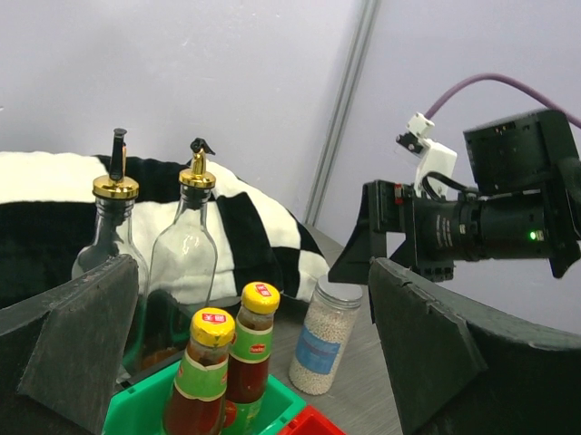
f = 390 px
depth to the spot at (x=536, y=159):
12.5 in
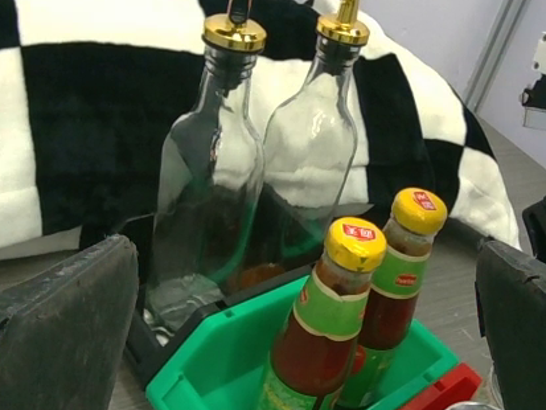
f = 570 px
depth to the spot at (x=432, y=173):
22.4 in
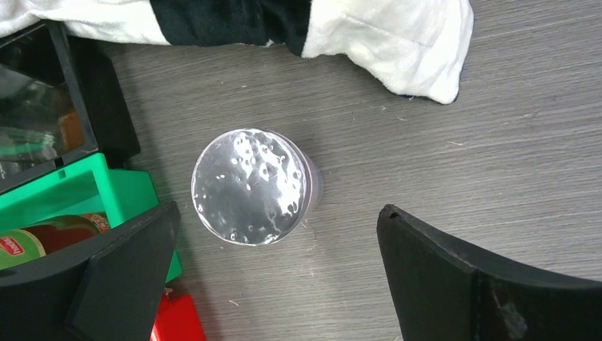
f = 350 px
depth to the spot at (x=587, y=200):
11.2 in
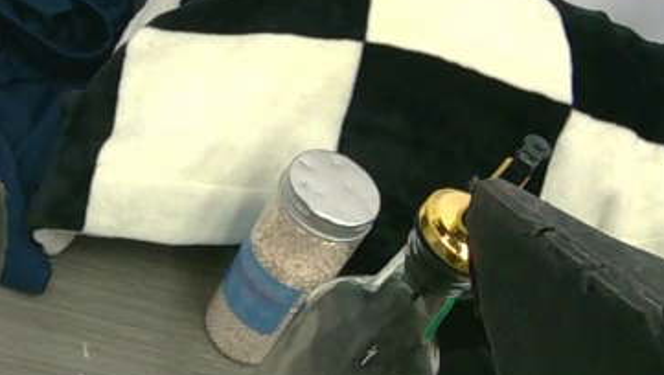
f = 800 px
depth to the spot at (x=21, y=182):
20.4 in
